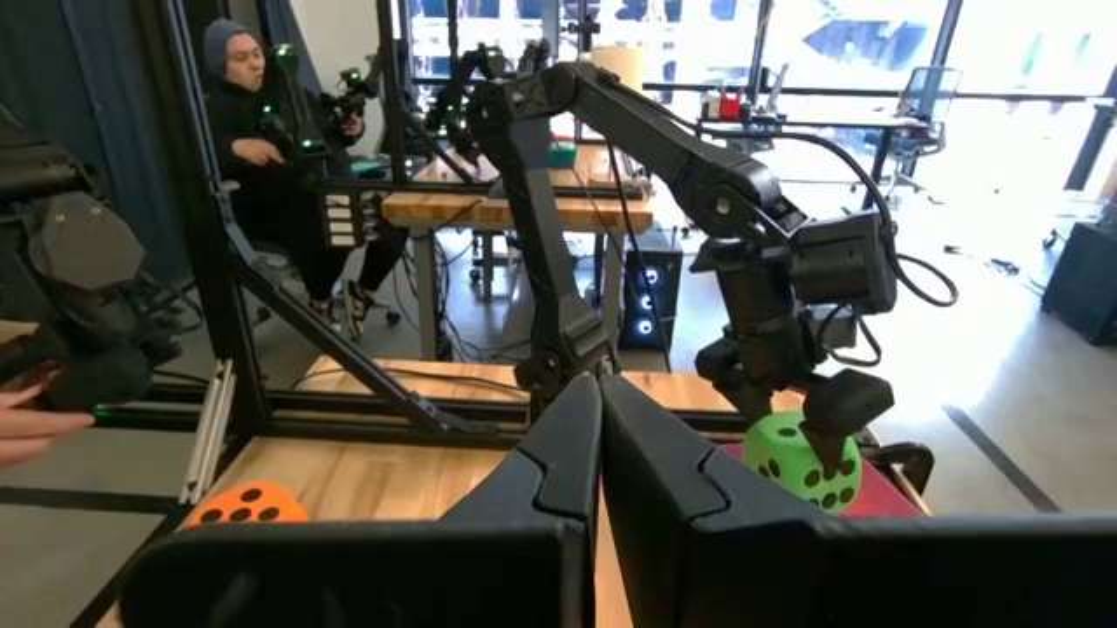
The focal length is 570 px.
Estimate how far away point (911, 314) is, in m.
2.934
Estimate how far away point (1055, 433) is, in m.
2.058
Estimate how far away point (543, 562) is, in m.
0.035
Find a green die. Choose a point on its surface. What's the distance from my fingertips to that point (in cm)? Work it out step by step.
Where the fingertips would meet: at (609, 406), depth ≈ 10.9 cm
Green die: at (777, 454), depth ≈ 46.1 cm
Forward = object depth - fingertip depth = 46.1 - 10.9 = 35.2 cm
Right of the fingertips ≈ 17.1 cm
Down from the fingertips ≈ 9.9 cm
Total distance = sqrt(forward^2 + right^2 + down^2) = sqrt(35.2^2 + 17.1^2 + 9.9^2) = 40.4 cm
